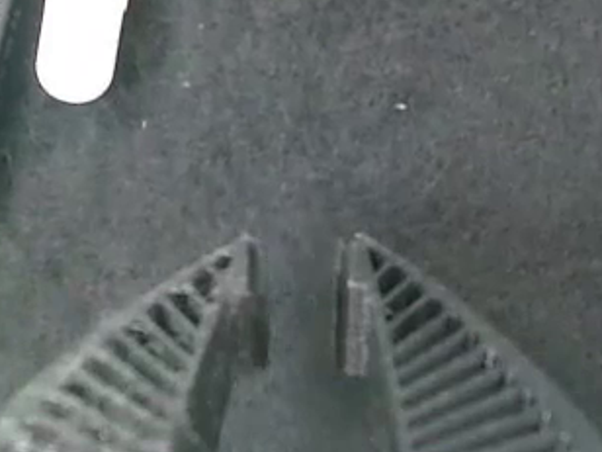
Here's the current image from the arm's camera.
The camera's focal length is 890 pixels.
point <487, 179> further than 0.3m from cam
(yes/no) no
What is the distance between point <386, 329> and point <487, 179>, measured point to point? Somewhere around 0.044m.
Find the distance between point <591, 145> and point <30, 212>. Looks like 0.095m.
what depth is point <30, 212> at The camera is 0.154m from point <30, 212>.
